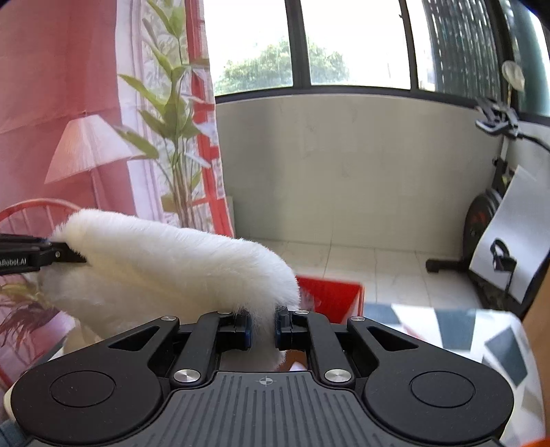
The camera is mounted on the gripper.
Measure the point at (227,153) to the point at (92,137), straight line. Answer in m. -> Straight line: 1.326 meters.
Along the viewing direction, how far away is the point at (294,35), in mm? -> The depth is 1301 millimeters.
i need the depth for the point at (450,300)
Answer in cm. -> Looks like 108.8 centimeters.
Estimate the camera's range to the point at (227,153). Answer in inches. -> About 67.5 inches.
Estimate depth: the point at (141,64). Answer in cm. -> Looks like 50.4 centimeters.
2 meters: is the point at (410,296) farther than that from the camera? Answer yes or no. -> No
